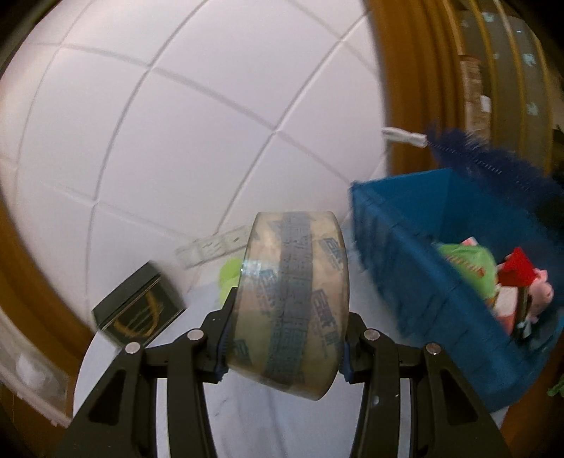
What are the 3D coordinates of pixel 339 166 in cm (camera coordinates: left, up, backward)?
(-20.3, 24.8, -71.2)

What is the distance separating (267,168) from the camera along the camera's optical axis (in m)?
0.632

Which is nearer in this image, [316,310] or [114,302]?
[316,310]

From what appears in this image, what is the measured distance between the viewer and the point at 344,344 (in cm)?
7.8

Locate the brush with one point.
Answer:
(493,166)

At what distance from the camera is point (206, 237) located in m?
0.672

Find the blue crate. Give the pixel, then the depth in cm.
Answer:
(415, 268), 30.1 cm

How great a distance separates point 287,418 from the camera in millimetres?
352

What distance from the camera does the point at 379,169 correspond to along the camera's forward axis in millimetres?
779

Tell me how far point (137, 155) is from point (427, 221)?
0.913m

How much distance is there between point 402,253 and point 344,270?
306 mm

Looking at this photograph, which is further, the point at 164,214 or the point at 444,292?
the point at 164,214

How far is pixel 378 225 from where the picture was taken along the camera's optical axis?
0.409 meters

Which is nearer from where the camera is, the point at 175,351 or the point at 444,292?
the point at 175,351

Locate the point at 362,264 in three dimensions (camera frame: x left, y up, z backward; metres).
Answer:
(-0.222, -0.073, -0.561)

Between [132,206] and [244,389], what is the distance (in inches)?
23.17

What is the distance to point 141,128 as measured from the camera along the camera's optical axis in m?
0.442

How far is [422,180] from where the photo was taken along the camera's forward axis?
1.754ft

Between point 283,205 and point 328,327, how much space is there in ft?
2.141
